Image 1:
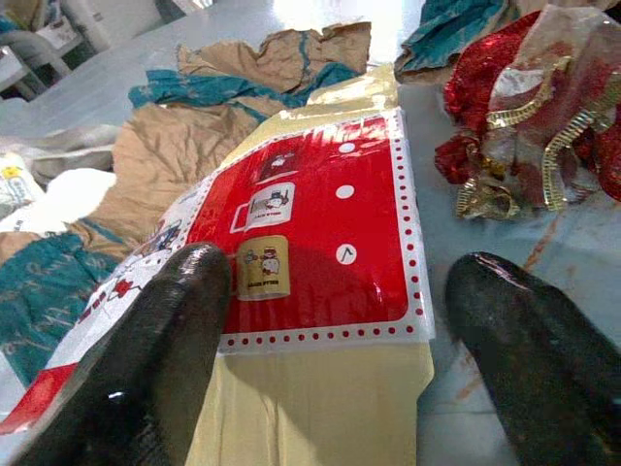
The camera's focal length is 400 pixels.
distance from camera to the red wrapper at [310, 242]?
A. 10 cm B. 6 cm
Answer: A. 10 cm
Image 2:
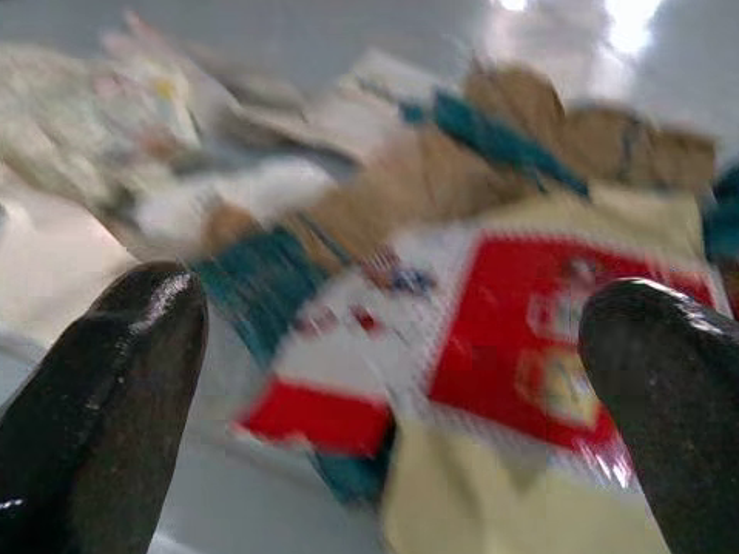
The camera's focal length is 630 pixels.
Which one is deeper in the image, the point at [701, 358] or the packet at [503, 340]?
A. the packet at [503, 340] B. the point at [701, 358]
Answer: A. the packet at [503, 340]
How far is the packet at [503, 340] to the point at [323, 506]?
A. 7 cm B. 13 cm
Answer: A. 7 cm
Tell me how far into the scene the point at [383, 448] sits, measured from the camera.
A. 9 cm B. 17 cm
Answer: B. 17 cm
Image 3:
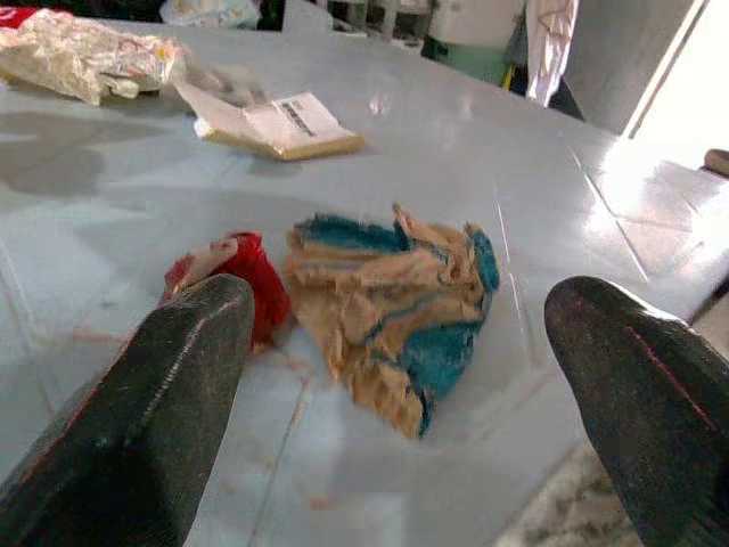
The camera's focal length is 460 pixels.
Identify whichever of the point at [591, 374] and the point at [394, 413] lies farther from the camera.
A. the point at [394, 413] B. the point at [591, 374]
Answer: A. the point at [394, 413]
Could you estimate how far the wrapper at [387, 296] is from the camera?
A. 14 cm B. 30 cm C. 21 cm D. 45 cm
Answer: C. 21 cm
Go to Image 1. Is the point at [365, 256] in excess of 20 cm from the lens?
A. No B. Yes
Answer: A. No
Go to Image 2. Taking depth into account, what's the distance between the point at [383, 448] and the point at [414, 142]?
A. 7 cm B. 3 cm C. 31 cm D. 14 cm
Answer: D. 14 cm
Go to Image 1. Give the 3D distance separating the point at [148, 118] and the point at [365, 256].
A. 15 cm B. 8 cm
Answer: A. 15 cm
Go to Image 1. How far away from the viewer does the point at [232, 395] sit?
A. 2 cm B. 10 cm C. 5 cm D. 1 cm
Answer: B. 10 cm
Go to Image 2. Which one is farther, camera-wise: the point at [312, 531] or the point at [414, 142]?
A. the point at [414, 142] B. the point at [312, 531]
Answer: A. the point at [414, 142]
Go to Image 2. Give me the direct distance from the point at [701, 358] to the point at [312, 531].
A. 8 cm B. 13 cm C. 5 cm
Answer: B. 13 cm
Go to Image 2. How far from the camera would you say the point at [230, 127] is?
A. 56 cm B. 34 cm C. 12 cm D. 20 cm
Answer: B. 34 cm
